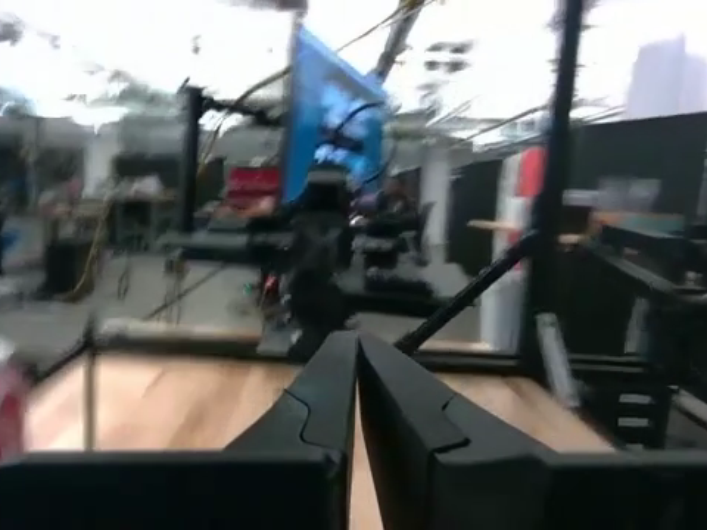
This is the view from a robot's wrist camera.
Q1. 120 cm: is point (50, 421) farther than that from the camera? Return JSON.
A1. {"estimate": false}

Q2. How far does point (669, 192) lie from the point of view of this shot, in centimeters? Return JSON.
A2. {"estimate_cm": 317.7}

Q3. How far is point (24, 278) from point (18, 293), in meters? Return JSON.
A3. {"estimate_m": 0.212}

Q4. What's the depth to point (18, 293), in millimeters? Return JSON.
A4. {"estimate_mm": 3961}

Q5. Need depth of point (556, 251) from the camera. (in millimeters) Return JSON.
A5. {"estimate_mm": 778}

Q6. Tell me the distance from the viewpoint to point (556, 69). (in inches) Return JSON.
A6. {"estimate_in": 29.6}

